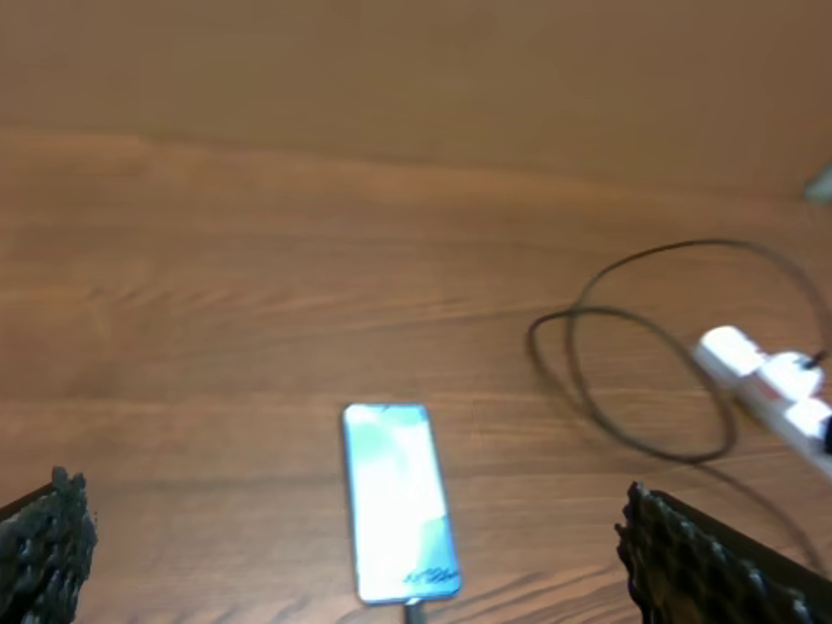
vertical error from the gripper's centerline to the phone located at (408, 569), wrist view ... 27.6cm down
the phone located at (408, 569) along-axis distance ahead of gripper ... 21.5cm
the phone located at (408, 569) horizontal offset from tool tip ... 3.4cm right
